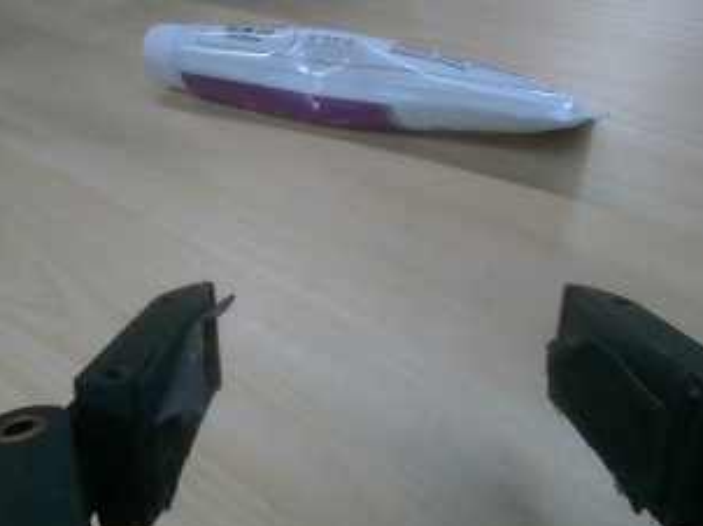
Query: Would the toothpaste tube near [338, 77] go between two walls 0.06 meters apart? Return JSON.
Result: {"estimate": true}
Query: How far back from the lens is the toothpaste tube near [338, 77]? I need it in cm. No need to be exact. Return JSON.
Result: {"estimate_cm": 20}
